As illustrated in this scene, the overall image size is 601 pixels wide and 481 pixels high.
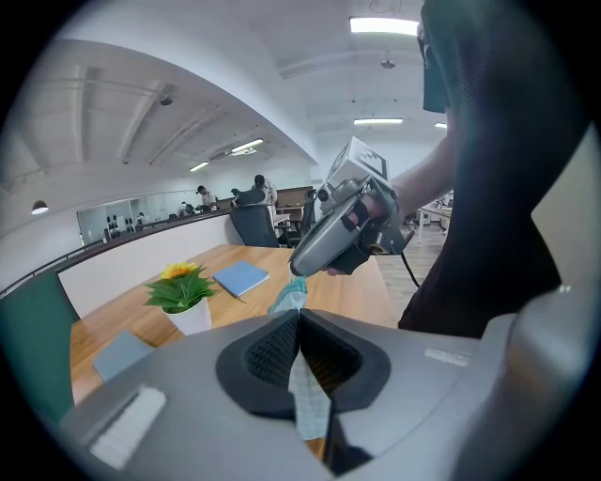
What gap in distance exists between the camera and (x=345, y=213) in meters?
0.141

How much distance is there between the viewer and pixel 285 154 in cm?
419.0

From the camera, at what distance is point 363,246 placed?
19.0 centimetres

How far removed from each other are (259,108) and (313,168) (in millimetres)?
2907

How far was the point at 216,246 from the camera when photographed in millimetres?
917

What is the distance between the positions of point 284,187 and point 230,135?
229.5 cm

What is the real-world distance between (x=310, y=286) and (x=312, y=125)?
435.8cm

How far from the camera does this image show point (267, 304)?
381 mm

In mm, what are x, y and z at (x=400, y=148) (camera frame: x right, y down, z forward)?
(2761, -2451, 3026)

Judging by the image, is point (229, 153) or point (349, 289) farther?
point (229, 153)

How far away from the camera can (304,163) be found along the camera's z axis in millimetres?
4124

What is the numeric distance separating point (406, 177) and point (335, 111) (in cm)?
383.5

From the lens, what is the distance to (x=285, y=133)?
79.72 inches

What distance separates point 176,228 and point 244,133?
13.650 ft

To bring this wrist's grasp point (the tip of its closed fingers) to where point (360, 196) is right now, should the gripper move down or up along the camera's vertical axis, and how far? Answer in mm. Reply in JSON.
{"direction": "up", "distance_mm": 101}

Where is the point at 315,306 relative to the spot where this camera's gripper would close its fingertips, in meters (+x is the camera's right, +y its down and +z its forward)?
(0.036, 0.133, 0.251)

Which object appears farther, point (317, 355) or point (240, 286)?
point (240, 286)

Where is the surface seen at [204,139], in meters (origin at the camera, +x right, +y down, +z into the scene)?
(-2.830, -2.933, 3.234)

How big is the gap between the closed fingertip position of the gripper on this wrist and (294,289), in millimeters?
18

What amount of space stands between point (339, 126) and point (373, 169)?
4.496m

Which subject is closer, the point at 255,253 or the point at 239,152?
the point at 255,253

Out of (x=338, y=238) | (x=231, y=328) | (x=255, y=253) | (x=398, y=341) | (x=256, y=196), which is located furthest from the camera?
(x=256, y=196)

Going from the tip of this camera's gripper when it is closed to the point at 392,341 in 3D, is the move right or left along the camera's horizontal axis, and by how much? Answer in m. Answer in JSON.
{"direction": "right", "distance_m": 0.037}

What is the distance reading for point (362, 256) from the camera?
198 mm

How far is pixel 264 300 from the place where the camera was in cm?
40.0

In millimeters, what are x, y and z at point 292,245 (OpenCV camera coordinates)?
(-95, 99, 1864)

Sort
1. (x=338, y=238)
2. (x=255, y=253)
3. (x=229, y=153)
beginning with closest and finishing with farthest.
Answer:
(x=338, y=238) < (x=255, y=253) < (x=229, y=153)
